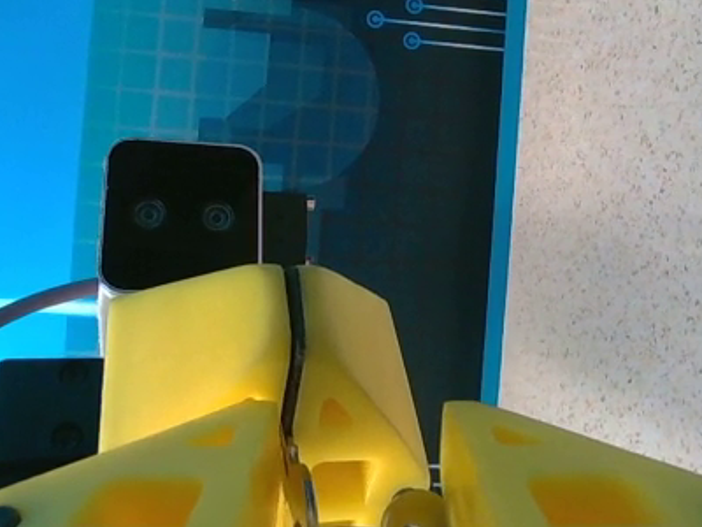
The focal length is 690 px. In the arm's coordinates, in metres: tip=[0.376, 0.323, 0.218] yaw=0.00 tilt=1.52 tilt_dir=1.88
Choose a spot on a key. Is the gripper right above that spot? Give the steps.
Key: at (295, 355)
Spot straight below the gripper: (360, 434)
Offset right in the image ≈ 0.008 m, after correcting for the viewing angle (in raw pixels, the point is left of the landing spot)
Offset up in the image ≈ 0.006 m
Image right, in the arm's axes = (cos(yaw), sin(yaw)) = (cos(0.00), sin(0.00)) = (1.000, 0.000)
Image up, in the arm's axes = (-sin(yaw), cos(yaw)) = (0.000, 1.000)
Move = offset right × image right + offset up × image up = 0.008 × (1.000, 0.000) + 0.006 × (0.000, 1.000) = (0.008, 0.006) m
Goal = tip + move = (0.376, 0.323) + (0.008, 0.006) = (0.384, 0.329) m
Distance to move = √(0.008² + 0.006²) = 0.010 m
Lined up (within 0.02 m)? 0.010 < 0.02, so yes
